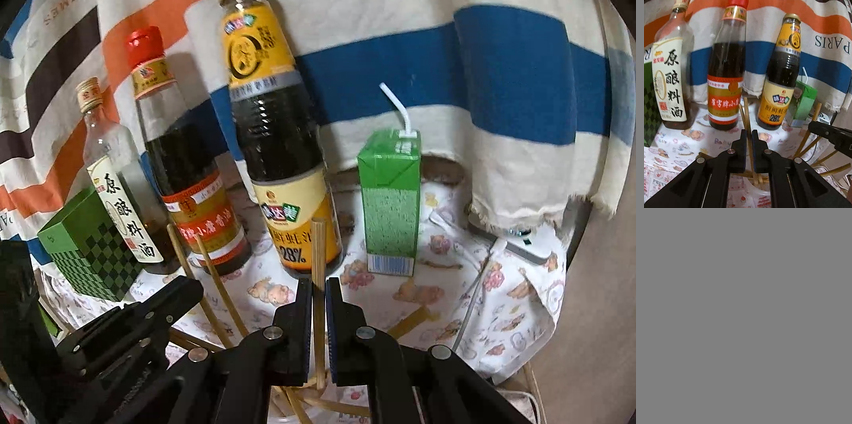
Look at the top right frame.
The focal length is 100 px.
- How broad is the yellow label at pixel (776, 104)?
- 5.5 cm.
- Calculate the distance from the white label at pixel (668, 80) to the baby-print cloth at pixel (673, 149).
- 12.7 cm.
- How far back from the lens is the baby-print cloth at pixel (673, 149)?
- 13.6 cm.
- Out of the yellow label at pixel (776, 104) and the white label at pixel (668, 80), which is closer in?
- The white label.
